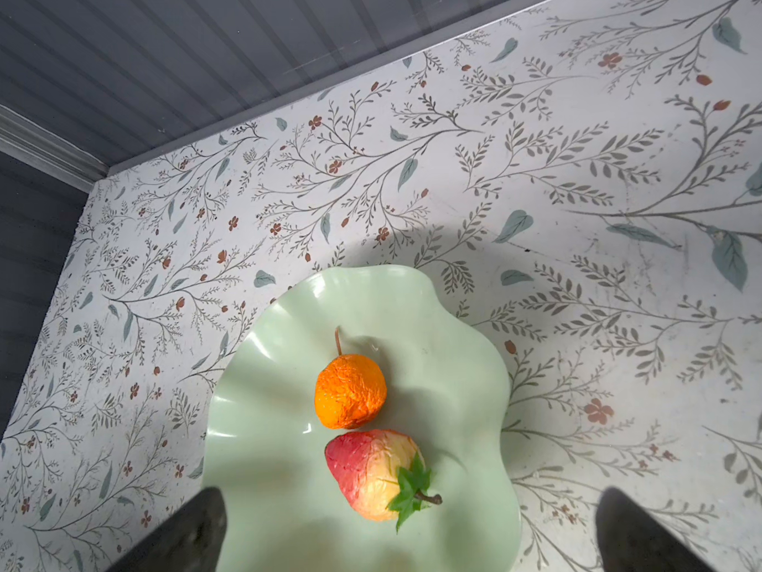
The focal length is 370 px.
Pointing the fingers straight at the fruit bowl @ 318,571 calls for a shift of 60mm to the left and 176mm down.
Straight-line range from the fingertips to the small orange @ 351,384: 163mm.
In the gripper's forward direction, the gap from the tips to the fruit bowl @ 318,571 measures 83mm.
